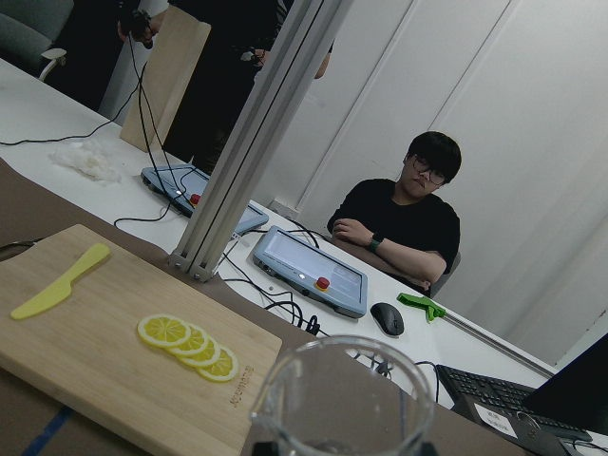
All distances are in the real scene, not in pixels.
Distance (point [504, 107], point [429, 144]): 0.99 m
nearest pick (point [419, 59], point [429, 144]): Point [429, 144]
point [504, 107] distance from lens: 2.31 m
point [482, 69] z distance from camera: 2.27 m
